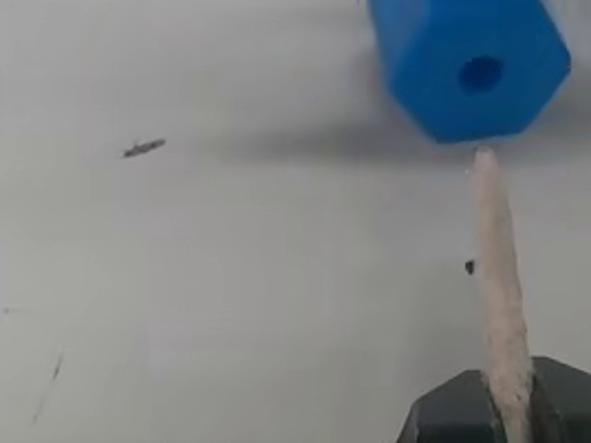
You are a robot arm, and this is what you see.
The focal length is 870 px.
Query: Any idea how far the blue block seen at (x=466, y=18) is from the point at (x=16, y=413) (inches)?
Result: about 3.5 in
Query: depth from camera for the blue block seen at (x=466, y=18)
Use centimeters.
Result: about 13.4 cm
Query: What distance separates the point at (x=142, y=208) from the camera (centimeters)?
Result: about 15.3 cm
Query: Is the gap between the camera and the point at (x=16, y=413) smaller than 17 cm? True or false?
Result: true
